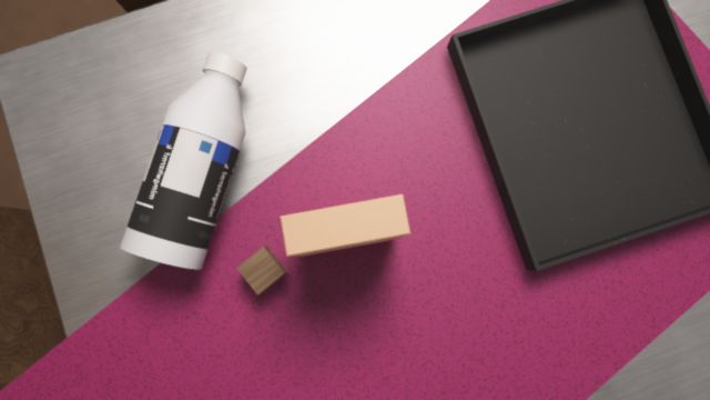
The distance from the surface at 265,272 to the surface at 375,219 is 11.7 cm.
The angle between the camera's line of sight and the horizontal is 84°.
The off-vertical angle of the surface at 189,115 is 83°.
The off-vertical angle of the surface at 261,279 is 90°.
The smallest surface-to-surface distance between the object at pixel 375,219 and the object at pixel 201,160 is 5.6 cm.
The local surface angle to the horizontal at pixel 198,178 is 31°.
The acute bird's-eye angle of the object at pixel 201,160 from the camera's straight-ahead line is 15°.
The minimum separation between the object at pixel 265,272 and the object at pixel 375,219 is 1.7 cm.
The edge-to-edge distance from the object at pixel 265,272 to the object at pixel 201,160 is 2.4 cm.
